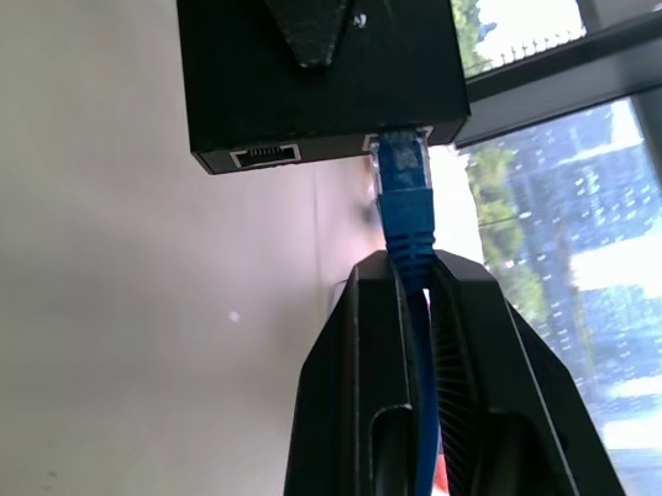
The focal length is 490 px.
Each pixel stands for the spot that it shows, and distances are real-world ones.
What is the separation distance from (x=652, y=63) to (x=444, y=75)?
933mm

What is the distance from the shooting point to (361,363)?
0.215ft

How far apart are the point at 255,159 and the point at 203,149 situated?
1.1 cm

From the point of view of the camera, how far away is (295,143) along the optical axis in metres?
0.10

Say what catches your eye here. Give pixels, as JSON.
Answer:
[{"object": "blue Ethernet cable", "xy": [405, 209]}]

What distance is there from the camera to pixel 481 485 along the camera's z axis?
0.06m

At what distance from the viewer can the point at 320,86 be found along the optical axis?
0.09 metres

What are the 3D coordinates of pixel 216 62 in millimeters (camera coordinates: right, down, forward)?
(-22, -35, 91)

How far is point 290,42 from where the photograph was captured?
8.7cm

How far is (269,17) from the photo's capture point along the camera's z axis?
8.8 cm

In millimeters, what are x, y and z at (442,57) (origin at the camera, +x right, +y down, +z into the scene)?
(21, -36, 91)

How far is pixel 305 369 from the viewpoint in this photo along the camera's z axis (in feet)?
0.22

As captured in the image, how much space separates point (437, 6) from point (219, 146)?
0.05m

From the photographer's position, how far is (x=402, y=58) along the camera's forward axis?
0.09 meters

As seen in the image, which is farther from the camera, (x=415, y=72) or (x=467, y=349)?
(x=415, y=72)

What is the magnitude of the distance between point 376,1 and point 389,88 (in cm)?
1.7

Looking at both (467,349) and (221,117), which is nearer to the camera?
(467,349)
